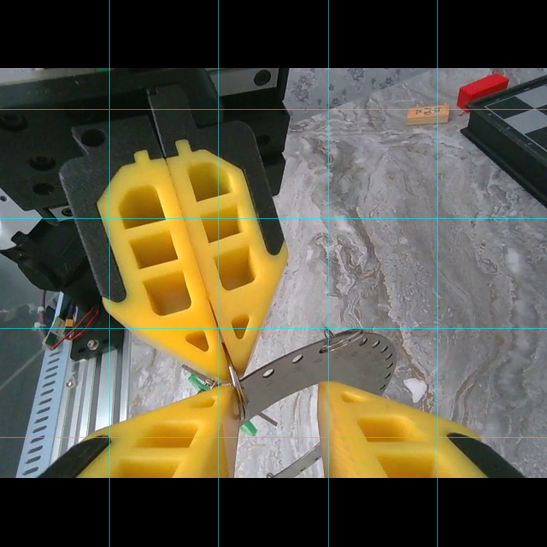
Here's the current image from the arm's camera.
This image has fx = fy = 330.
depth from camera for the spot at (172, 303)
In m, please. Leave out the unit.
0.096
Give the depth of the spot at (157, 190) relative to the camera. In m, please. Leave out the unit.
0.088
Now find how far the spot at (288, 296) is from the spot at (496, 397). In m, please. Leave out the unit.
0.224
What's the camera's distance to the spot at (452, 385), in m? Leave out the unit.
0.296
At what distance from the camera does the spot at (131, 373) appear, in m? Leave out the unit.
0.395
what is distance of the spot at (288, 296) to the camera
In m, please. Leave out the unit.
0.401
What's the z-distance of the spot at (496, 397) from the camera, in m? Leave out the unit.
0.282
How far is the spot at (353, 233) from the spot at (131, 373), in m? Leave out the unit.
0.324
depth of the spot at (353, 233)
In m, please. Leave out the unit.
0.434
